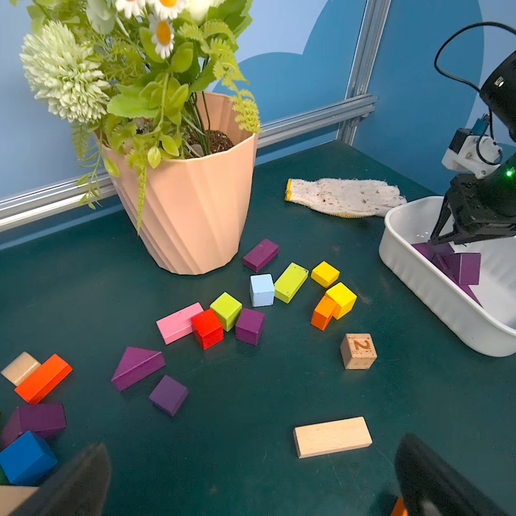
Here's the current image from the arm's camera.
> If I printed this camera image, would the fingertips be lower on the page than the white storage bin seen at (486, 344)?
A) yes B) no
A
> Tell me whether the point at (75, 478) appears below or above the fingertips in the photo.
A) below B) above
A
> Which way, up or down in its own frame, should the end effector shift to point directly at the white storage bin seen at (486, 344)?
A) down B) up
A
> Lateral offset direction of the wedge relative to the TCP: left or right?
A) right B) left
B
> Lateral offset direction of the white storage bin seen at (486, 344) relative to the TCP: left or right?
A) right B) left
A
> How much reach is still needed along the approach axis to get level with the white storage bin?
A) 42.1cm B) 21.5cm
B
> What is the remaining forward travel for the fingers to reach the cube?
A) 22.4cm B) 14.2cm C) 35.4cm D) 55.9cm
A
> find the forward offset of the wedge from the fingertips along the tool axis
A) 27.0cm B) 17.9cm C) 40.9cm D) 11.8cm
B
